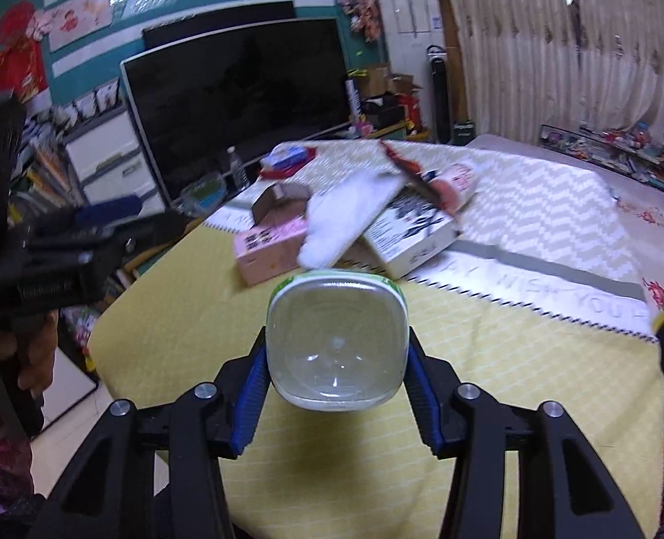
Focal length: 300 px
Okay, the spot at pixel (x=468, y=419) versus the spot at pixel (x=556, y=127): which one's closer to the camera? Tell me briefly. I'd say the spot at pixel (x=468, y=419).
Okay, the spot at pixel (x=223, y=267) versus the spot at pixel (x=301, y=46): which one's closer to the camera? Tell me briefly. I'd say the spot at pixel (x=223, y=267).
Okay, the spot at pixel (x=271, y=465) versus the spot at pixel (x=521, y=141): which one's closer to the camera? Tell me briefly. I'd say the spot at pixel (x=271, y=465).
